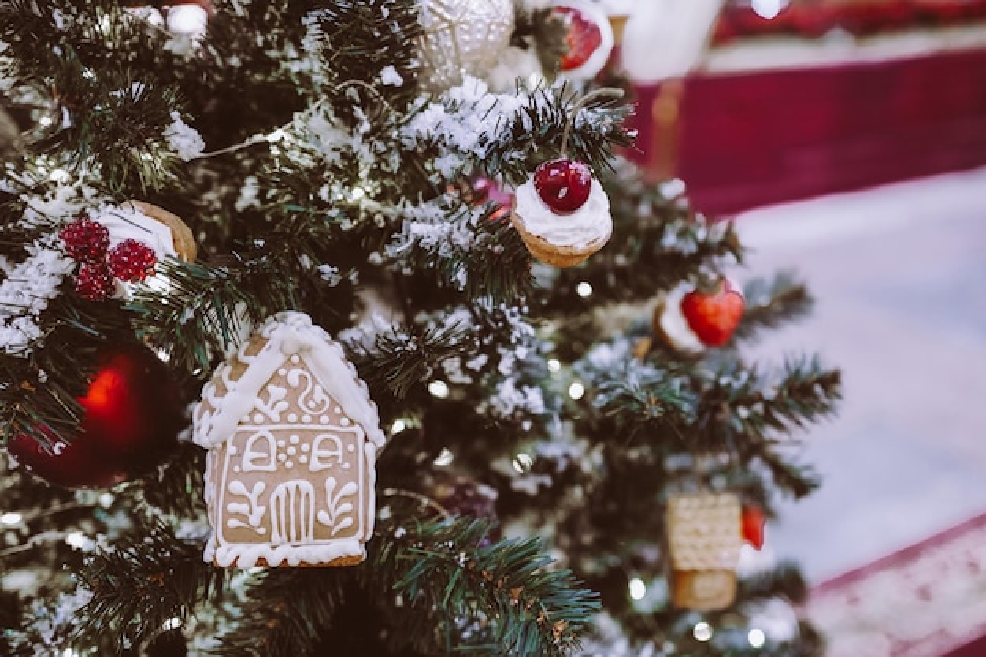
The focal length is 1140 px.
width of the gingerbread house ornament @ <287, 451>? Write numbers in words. eight centimetres
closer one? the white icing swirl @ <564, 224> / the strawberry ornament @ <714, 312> the white icing swirl
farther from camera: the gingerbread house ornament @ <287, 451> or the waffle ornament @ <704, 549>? the waffle ornament
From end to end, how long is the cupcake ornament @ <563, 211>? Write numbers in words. seven centimetres
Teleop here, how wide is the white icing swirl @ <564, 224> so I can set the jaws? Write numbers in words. four centimetres
